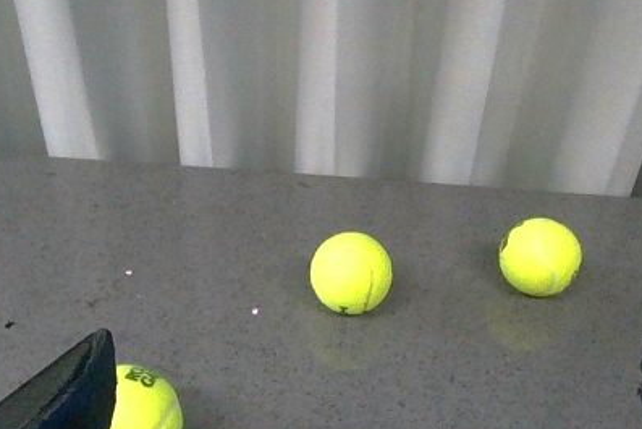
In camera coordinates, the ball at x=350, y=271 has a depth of 20 in.
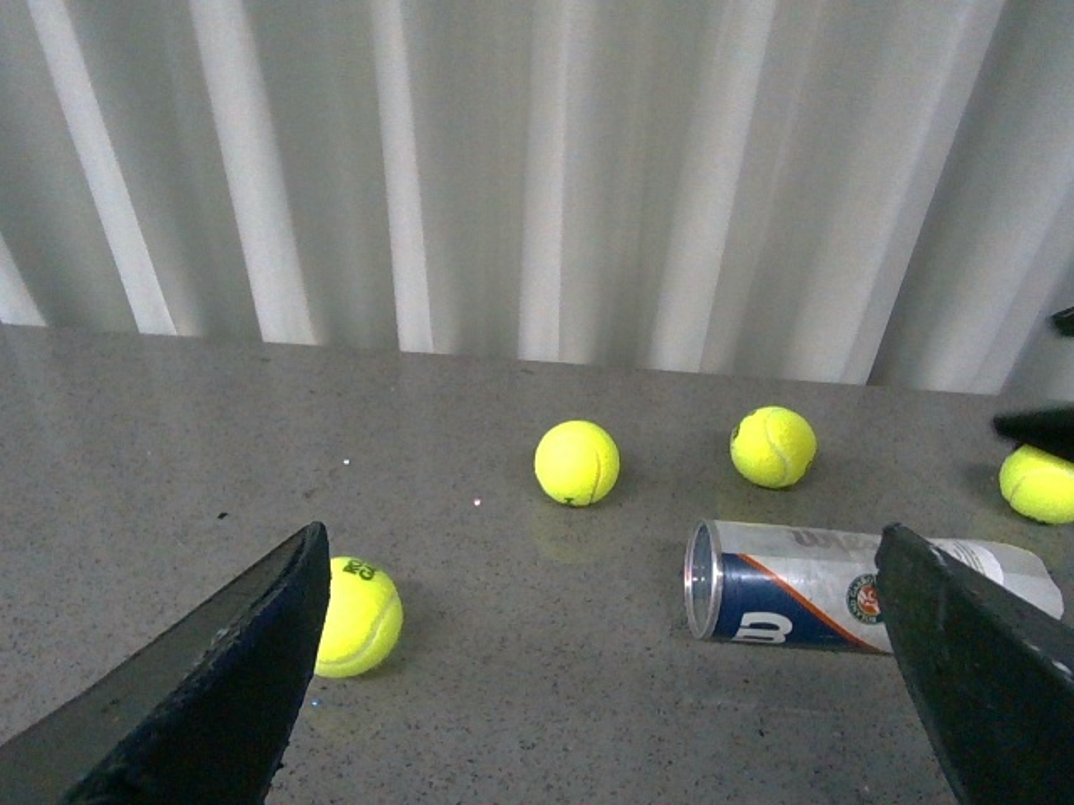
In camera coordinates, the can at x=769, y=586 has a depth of 15 in.
